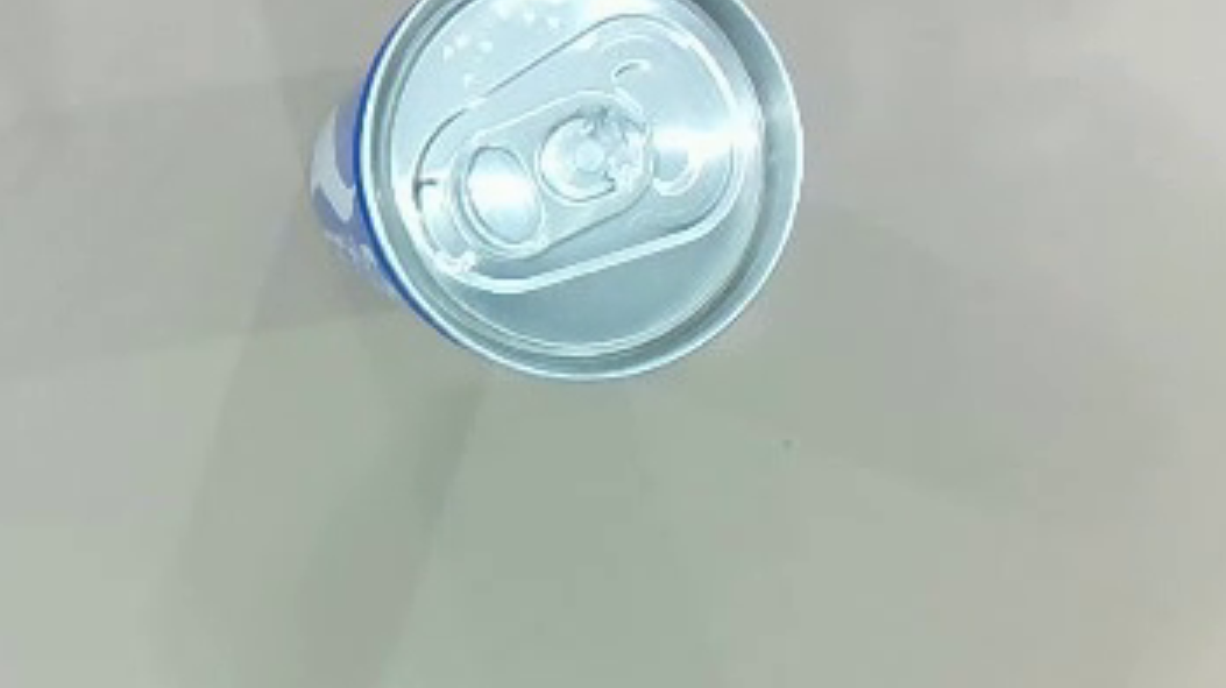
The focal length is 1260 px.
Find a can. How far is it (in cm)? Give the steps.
Location: (557, 169)
Edges: (402, 22), (757, 288)
Size in the image = √((757 − 402)² + (288 − 22)²) = 444 px
Real size ≈ 5.2 cm
Depth = focal length × real size ÷ size in the image = 1260 × 5.2 ÷ 444 = 14.8 cm
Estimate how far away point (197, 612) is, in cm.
27.3
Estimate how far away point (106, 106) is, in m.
0.245
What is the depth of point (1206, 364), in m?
0.316
